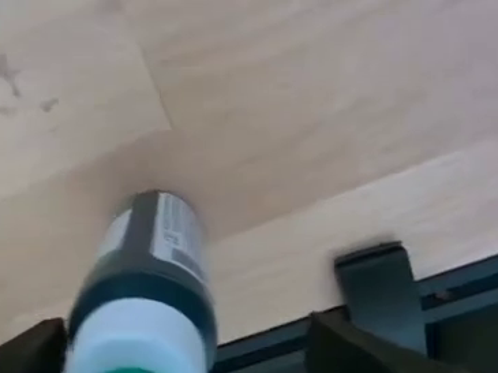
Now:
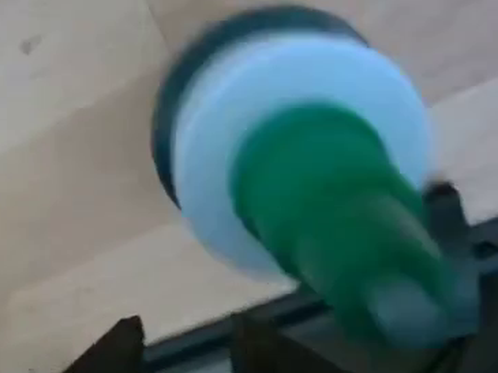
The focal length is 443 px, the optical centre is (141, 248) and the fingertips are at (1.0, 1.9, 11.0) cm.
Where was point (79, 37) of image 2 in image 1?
[92, 102]
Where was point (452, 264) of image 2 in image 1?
[396, 313]
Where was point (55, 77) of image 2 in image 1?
[66, 134]
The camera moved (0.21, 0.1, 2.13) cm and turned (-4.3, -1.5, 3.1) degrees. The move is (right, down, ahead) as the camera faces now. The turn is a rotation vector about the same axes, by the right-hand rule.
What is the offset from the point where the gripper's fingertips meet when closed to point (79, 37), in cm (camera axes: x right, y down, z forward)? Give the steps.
Match in image 1: (92, 102)
Lens distortion: small
Corrected for the turn = (92, 102) rotated by (4.3, 1.5, -3.1) degrees = (94, 67)
Shift in y = 67 - 37 = 30 px
Pixels from centre = 67 - 248 = -181 px
Depth = (focal length * move down - pixels from centre * move ahead) / shift = (443 * 0.1 - (-181) * 2.13) / 30 = (44.3 - (-385.53)) / 30 = 429.83 / 30 = 14.3 cm
Right of the camera = (x - centre x) * depth / focal length = (79 - 141) * 14.3 / 443 = -2.0 cm
Down from the camera = (y - centre y) * depth / focal length = (37 - 248) * 14.3 / 443 = -6.8 cm
Offset = (right, down, depth) - fingertips = (-2.0, -6.8, 14.3) - (1.0, 1.9, 11.0) = (-3.0, -8.7, 3.3) cm
If I closed now, would that point be between the fingertips? no
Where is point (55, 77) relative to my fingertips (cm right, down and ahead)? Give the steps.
Match in image 1: (66, 134)
Lens distortion: small
Corrected for the turn = (66, 134) rotated by (4.3, 1.5, -3.1) degrees = (69, 102)
Shift in y = 102 - 77 = 25 px
Pixels from centre = 102 - 248 = -146 px
Depth = (focal length * move down - pixels from centre * move ahead) / shift = (443 * 0.1 - (-146) * 2.13) / 25 = (44.3 - (-310.98)) / 25 = 355.28 / 25 = 14.2 cm
Right of the camera = (x - centre x) * depth / focal length = (55 - 141) * 14.2 / 443 = -2.8 cm
Down from the camera = (y - centre y) * depth / focal length = (77 - 248) * 14.2 / 443 = -5.5 cm
Offset = (right, down, depth) - fingertips = (-2.8, -5.5, 14.2) - (1.0, 1.9, 11.0) = (-3.8, -7.4, 3.2) cm
If I closed now, would that point be between the fingertips? no
